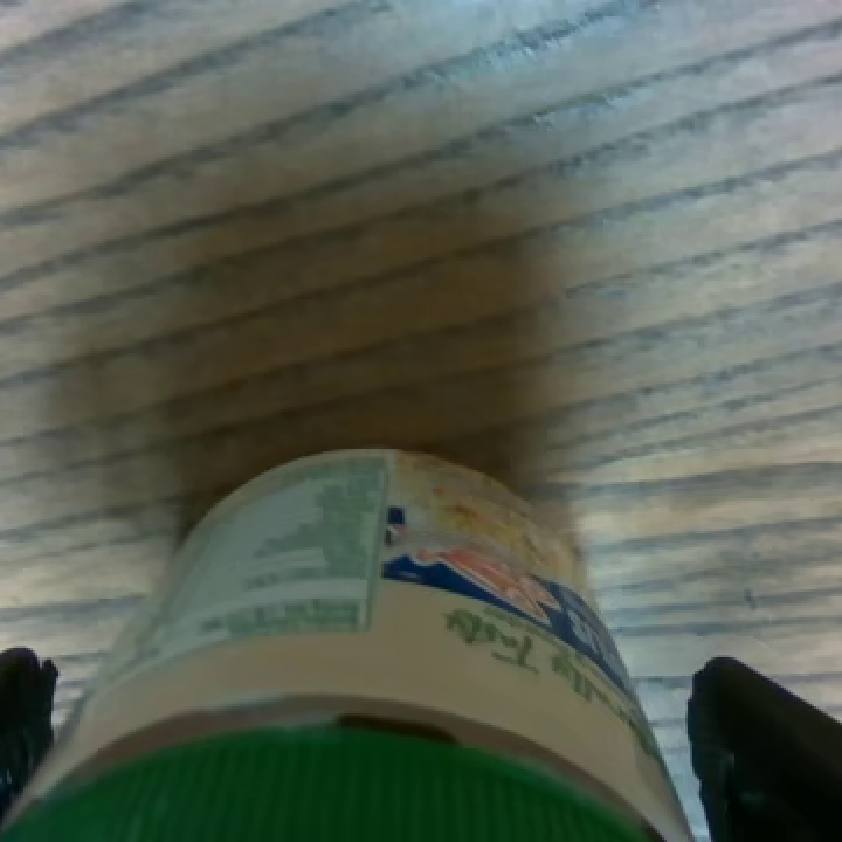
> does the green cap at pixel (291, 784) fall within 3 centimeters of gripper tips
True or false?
false
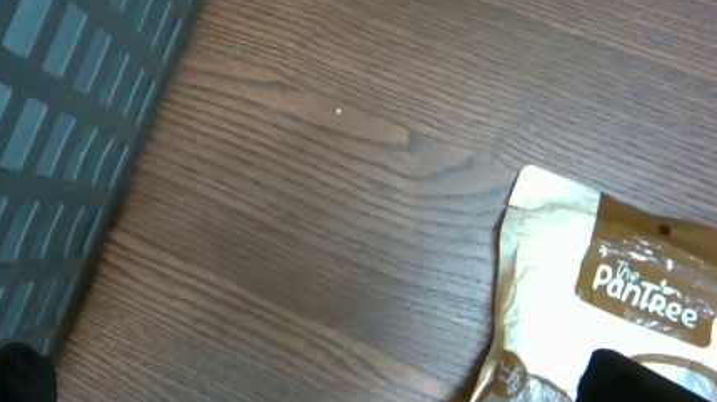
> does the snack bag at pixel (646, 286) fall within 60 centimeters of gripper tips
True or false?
true
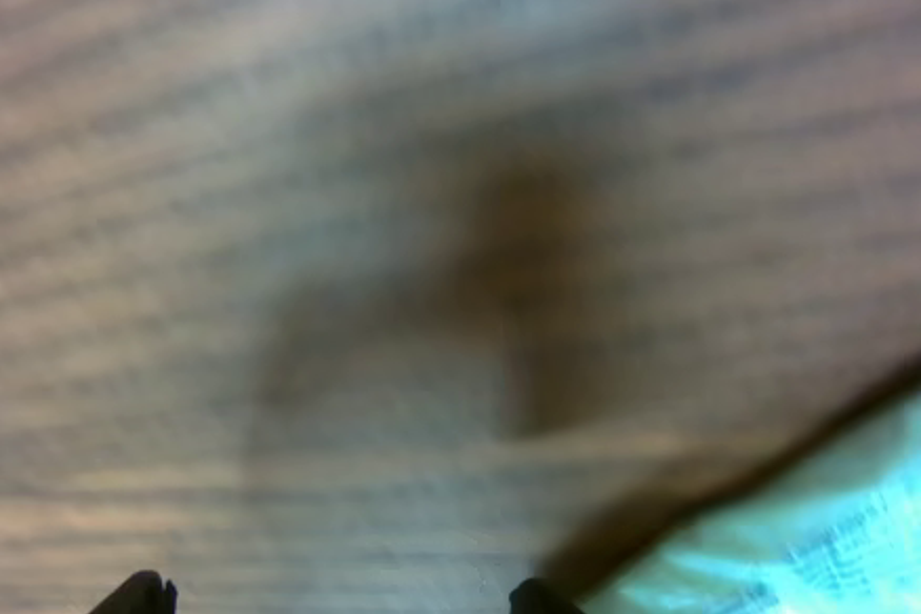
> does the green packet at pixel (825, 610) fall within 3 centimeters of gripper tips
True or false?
false
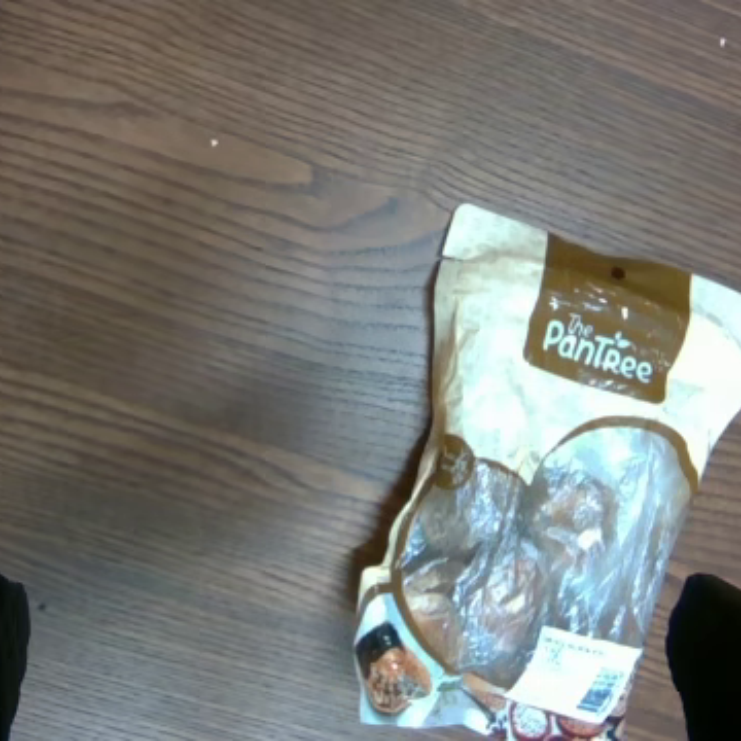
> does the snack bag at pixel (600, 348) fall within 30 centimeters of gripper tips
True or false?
true
